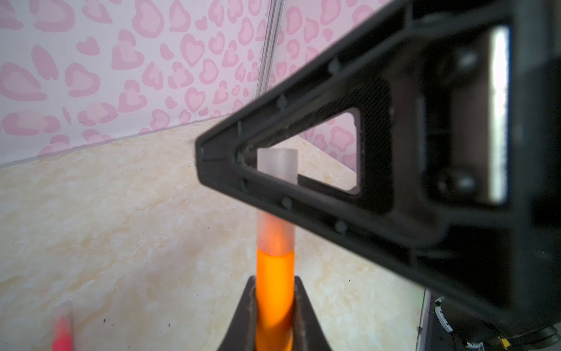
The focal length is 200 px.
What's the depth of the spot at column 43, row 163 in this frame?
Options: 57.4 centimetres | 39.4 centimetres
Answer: 39.4 centimetres
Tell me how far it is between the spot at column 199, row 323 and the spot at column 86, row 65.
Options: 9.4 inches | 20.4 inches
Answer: 20.4 inches
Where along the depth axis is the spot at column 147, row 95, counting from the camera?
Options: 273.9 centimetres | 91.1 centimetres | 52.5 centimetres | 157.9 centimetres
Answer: 52.5 centimetres
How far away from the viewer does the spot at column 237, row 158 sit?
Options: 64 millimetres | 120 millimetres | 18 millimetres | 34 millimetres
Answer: 64 millimetres
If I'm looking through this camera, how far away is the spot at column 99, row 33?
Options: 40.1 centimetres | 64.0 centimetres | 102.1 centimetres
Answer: 40.1 centimetres
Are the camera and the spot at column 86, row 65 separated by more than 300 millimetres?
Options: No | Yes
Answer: Yes
